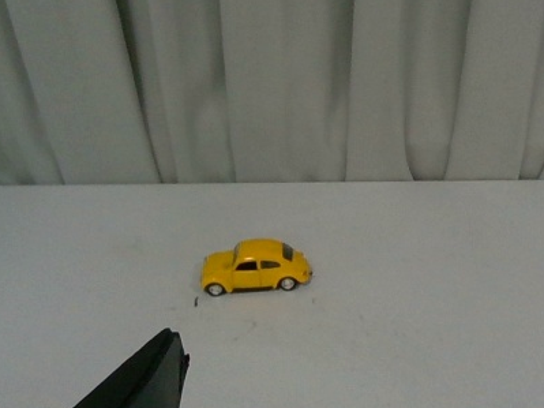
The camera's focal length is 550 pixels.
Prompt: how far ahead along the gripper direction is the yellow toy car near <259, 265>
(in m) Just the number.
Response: 0.320

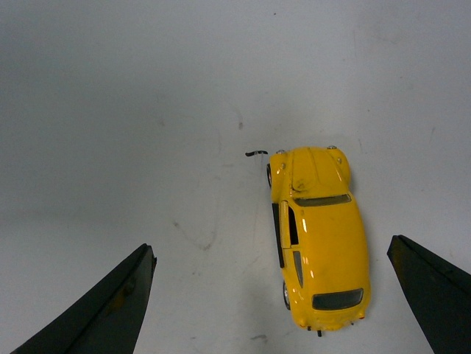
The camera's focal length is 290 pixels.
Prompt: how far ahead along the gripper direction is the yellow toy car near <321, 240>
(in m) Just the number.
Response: 0.035

